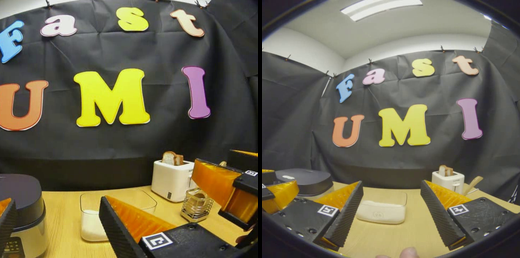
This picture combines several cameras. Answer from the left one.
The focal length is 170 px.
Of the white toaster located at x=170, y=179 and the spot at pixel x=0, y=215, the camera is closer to the spot at pixel x=0, y=215.
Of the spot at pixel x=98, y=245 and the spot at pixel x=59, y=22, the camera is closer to the spot at pixel x=98, y=245.
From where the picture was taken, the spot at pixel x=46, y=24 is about 75.3 centimetres away.
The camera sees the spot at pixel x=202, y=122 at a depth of 80.9 centimetres.
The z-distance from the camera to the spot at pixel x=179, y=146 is 79.4 centimetres.
